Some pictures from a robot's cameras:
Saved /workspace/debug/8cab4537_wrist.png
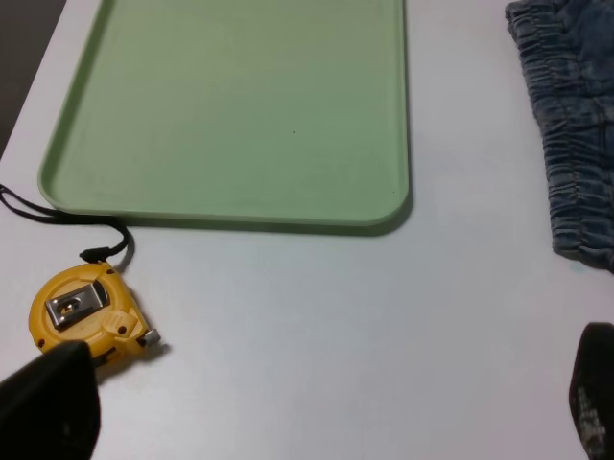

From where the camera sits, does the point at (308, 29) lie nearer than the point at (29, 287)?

no

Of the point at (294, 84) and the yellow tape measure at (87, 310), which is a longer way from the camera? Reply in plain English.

Of the point at (294, 84) and the yellow tape measure at (87, 310), the one sitting further away is the point at (294, 84).

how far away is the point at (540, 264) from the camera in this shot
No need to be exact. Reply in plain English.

The point at (540, 264) appears at a camera distance of 0.39 m.

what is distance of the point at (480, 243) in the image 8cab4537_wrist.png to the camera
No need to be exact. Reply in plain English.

The depth of the point at (480, 243) in the image 8cab4537_wrist.png is 0.40 m.

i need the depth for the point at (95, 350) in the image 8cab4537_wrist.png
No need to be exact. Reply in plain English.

Relative to the camera, the point at (95, 350) in the image 8cab4537_wrist.png sits at a depth of 0.34 m.

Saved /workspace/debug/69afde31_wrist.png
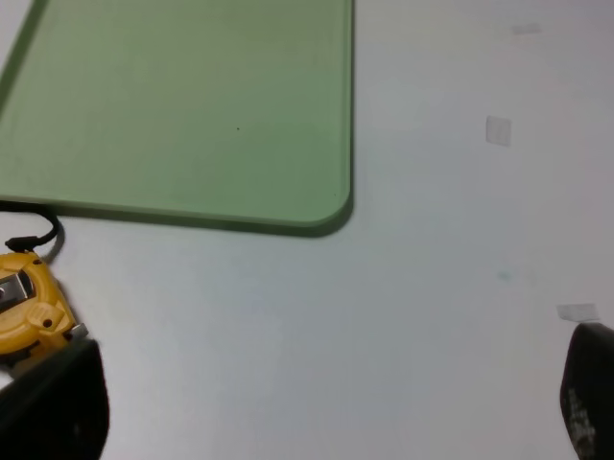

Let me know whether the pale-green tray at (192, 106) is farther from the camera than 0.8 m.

no

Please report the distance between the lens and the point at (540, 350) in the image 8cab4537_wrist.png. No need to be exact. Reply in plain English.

The range from the camera to the point at (540, 350) in the image 8cab4537_wrist.png is 0.36 m.

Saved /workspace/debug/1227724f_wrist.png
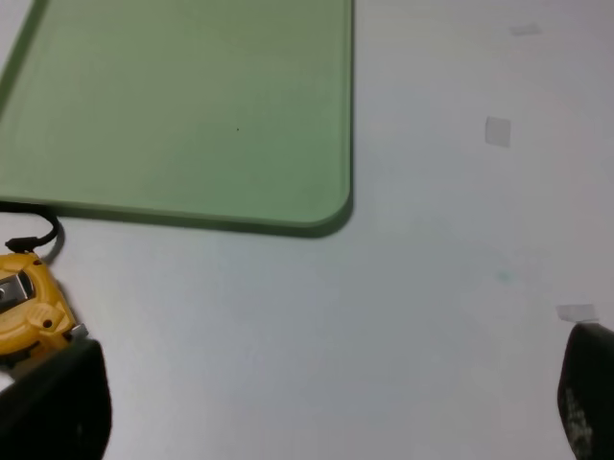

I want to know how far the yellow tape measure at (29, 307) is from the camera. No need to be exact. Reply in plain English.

From the lens, the yellow tape measure at (29, 307) is about 0.34 m away.

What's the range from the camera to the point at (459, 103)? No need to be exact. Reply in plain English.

The camera sees the point at (459, 103) at a depth of 0.50 m.

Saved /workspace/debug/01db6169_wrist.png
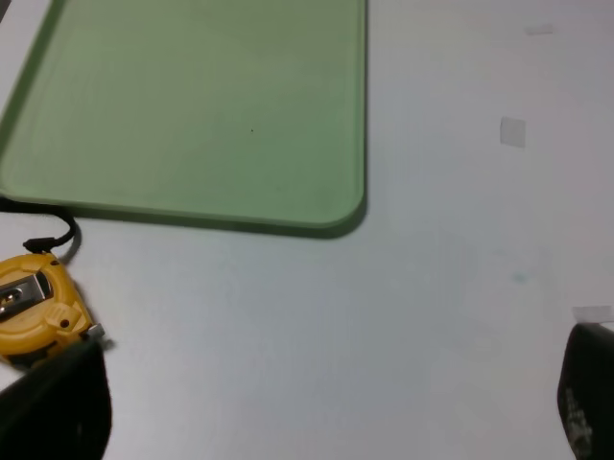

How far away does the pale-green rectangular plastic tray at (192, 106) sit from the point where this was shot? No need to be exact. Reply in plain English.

The camera sees the pale-green rectangular plastic tray at (192, 106) at a depth of 0.47 m.

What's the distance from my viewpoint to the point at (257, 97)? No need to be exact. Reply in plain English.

The distance from the camera to the point at (257, 97) is 0.48 m.

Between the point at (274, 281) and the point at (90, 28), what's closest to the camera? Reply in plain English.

Comparing the point at (274, 281) with the point at (90, 28), the nearer to the camera is the point at (274, 281).

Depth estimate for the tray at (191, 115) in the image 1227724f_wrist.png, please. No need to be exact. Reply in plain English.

The distance from the camera to the tray at (191, 115) in the image 1227724f_wrist.png is 0.46 m.

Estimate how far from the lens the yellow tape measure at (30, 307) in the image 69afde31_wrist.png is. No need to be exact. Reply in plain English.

The camera depth at the yellow tape measure at (30, 307) in the image 69afde31_wrist.png is 0.34 m.

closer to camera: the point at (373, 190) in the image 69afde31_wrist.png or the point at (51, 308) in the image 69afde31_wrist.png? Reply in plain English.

Of the point at (373, 190) in the image 69afde31_wrist.png and the point at (51, 308) in the image 69afde31_wrist.png, the shallower in depth is the point at (51, 308) in the image 69afde31_wrist.png.

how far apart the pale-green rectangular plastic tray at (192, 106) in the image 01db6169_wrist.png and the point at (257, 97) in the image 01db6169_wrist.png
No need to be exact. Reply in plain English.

Going straight from the pale-green rectangular plastic tray at (192, 106) in the image 01db6169_wrist.png to the point at (257, 97) in the image 01db6169_wrist.png covers 0.05 m.

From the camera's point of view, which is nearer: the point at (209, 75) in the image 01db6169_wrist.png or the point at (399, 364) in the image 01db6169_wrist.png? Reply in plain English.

In the comparison between the point at (209, 75) in the image 01db6169_wrist.png and the point at (399, 364) in the image 01db6169_wrist.png, the closer to the camera is the point at (399, 364) in the image 01db6169_wrist.png.

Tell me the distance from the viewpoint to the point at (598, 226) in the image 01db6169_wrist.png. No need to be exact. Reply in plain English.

From where the picture was taken, the point at (598, 226) in the image 01db6169_wrist.png is about 0.44 m away.

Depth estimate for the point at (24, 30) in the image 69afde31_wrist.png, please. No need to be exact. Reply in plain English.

From where the picture was taken, the point at (24, 30) in the image 69afde31_wrist.png is about 0.48 m away.

